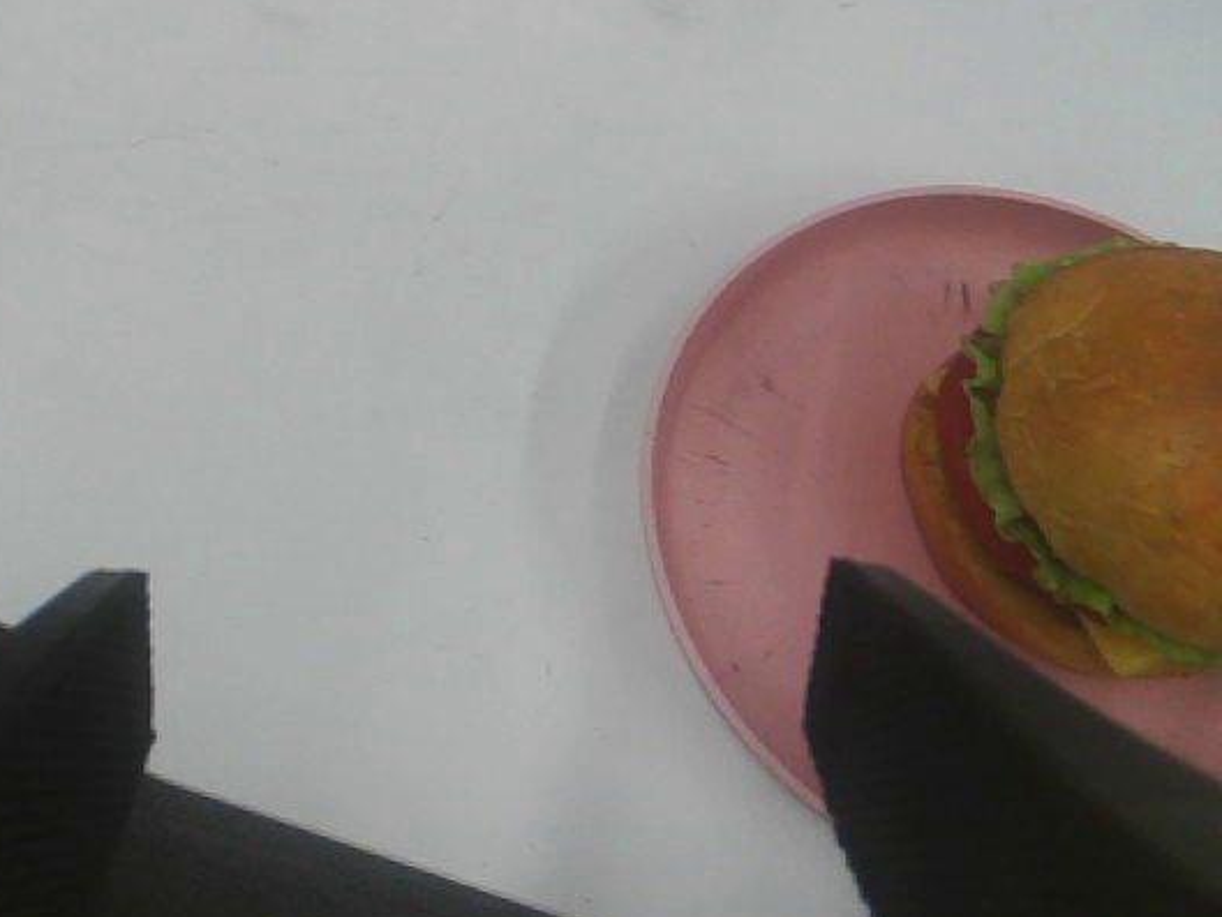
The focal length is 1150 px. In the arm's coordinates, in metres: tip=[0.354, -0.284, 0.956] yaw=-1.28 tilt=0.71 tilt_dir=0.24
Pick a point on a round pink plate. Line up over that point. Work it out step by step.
Round pink plate: at (786, 467)
Where the gripper would land: (427, 721)
Gap right in the picture ≈ 0.108 m
Gap up in the picture ≈ 0.073 m
Picture right, in the arm's axes = (cos(yaw), sin(yaw)) = (cos(-1.28), sin(-1.28)) = (0.287, -0.958)
Picture up, in the arm's axes = (-sin(yaw), cos(yaw)) = (0.958, 0.287)
Move = gap right × picture right + gap up × picture up = 0.108 × (0.287, -0.958) + 0.073 × (0.958, 0.287) = (0.101, -0.083) m
Target = tip + move = (0.354, -0.284) + (0.101, -0.083) = (0.455, -0.367) m
Distance to move = √(0.101² + (-0.083)²) = 0.131 m
Already lined up (within 0.02 m)? 0.131 ≥ 0.02, so no
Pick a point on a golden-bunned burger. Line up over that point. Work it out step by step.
Golden-bunned burger: at (1098, 453)
Where the gripper would land: (427, 721)
Gap right in the picture ≈ 0.154 m
Gap up in the picture ≈ 0.057 m
Picture right, in the arm's axes = (cos(yaw), sin(yaw)) = (cos(-1.28), sin(-1.28)) = (0.287, -0.958)
Picture up, in the arm's axes = (-sin(yaw), cos(yaw)) = (0.958, 0.287)
Move = gap right × picture right + gap up × picture up = 0.154 × (0.287, -0.958) + 0.057 × (0.958, 0.287) = (0.099, -0.131) m
Target = tip + move = (0.354, -0.284) + (0.099, -0.131) = (0.453, -0.415) m
Distance to move = √(0.099² + (-0.131)²) = 0.164 m
Already lined up (within 0.02 m)? 0.164 ≥ 0.02, so no
